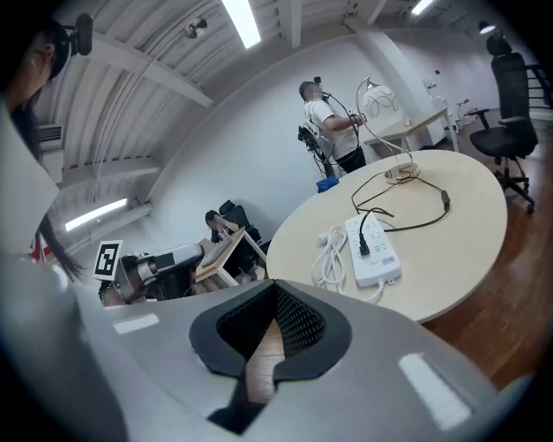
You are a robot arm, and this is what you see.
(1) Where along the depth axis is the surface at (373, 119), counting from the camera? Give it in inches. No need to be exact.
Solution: 56 in
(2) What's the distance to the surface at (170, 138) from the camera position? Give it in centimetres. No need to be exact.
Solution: 171 cm
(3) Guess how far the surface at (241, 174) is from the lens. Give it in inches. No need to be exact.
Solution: 77 in
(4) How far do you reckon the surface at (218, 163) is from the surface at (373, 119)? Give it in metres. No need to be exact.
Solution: 2.49 m
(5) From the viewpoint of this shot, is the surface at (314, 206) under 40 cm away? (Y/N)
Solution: N
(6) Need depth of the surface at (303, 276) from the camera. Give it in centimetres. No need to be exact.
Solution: 34 cm
